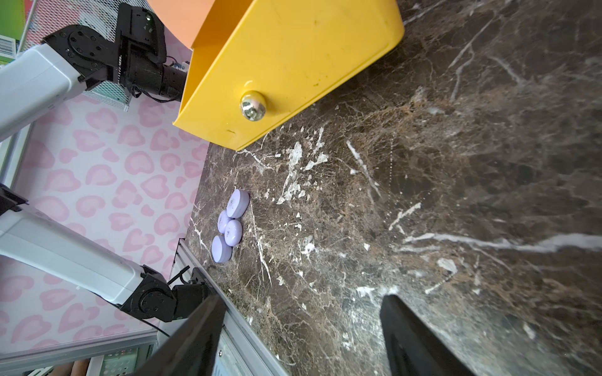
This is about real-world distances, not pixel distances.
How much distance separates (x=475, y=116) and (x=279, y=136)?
0.957 feet

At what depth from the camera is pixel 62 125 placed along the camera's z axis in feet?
1.741

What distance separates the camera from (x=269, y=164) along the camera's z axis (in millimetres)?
404

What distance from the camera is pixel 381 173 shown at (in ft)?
0.762

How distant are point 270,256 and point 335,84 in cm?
26.7

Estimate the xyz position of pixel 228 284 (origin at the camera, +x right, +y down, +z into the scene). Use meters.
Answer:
(-0.140, 0.181, 0.424)

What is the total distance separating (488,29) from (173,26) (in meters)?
0.314

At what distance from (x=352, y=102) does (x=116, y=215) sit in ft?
2.345

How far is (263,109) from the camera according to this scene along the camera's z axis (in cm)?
17.7

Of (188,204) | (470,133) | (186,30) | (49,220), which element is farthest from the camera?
(188,204)

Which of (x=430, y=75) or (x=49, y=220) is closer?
(x=430, y=75)

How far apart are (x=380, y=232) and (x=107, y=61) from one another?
480 millimetres

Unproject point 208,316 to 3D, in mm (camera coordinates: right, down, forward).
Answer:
(-35, 47, 82)

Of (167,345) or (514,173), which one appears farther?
(514,173)

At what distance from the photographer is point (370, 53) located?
0.445 feet

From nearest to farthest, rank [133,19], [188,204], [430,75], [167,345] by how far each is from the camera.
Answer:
[167,345] < [430,75] < [133,19] < [188,204]

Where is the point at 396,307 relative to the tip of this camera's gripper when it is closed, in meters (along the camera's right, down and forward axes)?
(0.038, -0.007, -0.013)

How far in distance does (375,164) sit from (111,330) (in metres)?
0.868

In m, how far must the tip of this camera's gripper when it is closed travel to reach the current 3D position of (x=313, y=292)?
0.186

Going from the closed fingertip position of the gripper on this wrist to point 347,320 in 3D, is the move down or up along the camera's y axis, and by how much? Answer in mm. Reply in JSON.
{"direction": "down", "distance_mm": 82}

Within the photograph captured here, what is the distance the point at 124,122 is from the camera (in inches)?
23.86

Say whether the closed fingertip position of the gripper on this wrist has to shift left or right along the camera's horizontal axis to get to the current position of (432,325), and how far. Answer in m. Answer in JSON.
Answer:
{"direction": "right", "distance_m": 0.109}

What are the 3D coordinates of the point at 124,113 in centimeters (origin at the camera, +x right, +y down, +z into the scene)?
(-49.9, -20.0, 60.4)

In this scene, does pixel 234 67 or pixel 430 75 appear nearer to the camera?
pixel 234 67

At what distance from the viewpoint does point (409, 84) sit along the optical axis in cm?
23.0

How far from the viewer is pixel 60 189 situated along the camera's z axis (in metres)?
0.540

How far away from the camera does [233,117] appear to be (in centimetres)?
20.7
